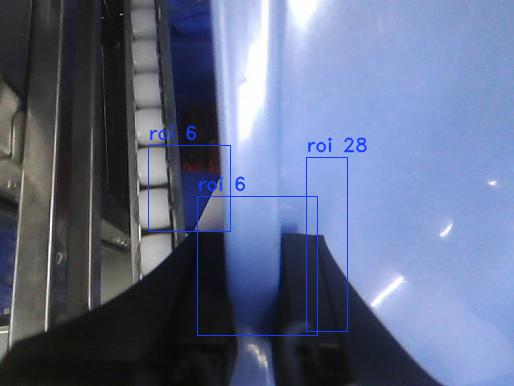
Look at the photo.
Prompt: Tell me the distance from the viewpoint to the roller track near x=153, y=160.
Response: About 32.8 centimetres.

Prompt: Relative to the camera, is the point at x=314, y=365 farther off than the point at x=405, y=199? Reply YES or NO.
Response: NO.

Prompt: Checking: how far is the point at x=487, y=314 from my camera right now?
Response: About 16.9 centimetres.

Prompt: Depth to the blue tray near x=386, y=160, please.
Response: About 15.9 centimetres.

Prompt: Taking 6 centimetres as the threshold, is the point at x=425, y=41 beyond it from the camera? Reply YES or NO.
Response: YES.

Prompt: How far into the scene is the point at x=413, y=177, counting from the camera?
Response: About 16.0 centimetres.

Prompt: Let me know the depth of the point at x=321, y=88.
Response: About 15.2 centimetres.

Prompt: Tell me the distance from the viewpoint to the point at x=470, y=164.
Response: About 15.9 centimetres.

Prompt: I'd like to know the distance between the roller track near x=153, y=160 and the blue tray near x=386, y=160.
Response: About 21.5 centimetres.

